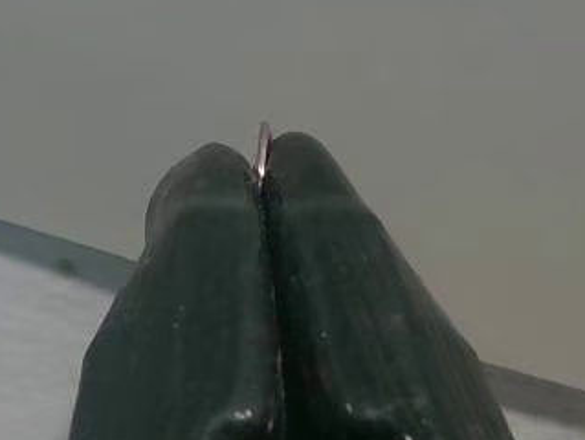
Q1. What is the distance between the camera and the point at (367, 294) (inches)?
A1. I'd say 2.7 inches.

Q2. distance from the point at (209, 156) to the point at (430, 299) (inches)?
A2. Around 1.3 inches.

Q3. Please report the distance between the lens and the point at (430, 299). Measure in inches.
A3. About 2.8 inches from the camera.

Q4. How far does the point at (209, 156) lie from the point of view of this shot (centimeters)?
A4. 9.1 centimeters from the camera.

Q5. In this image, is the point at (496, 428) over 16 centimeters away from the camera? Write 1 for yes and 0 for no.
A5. 0

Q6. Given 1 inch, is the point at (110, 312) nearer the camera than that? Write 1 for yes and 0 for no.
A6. 0

